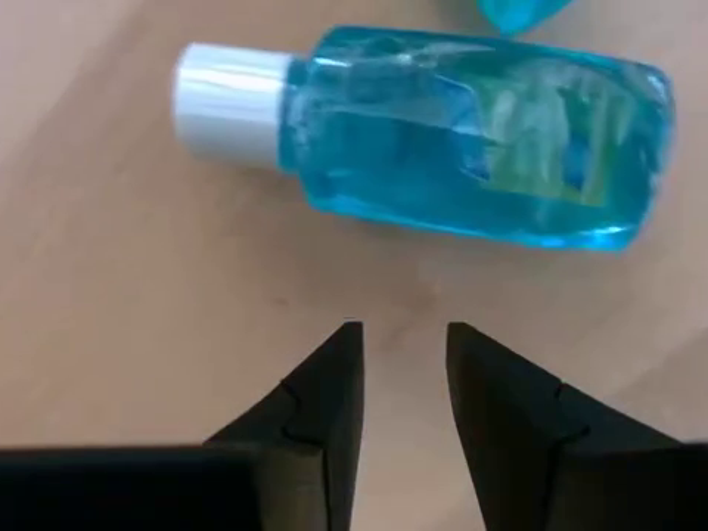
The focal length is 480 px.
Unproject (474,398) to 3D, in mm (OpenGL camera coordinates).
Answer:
(22, -24, -86)

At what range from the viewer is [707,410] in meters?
0.113

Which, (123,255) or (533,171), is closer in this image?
(533,171)

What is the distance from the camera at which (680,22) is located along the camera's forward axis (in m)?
0.094

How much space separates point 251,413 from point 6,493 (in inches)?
1.27

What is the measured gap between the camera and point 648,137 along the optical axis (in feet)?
0.268

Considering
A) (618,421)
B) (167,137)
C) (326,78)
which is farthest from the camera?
(167,137)

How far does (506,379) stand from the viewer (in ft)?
0.250

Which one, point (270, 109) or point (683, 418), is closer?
point (270, 109)

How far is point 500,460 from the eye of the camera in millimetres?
75

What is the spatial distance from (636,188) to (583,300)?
0.111 feet

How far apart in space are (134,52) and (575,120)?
0.092 meters

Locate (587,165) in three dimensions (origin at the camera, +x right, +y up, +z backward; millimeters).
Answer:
(41, 17, -82)

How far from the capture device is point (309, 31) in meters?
0.100

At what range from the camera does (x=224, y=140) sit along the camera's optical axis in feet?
0.318

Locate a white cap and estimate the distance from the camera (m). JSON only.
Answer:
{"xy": [227, 105], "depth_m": 0.093}

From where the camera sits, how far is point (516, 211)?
0.085 metres

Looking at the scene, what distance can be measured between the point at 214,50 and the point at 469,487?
4.72 inches
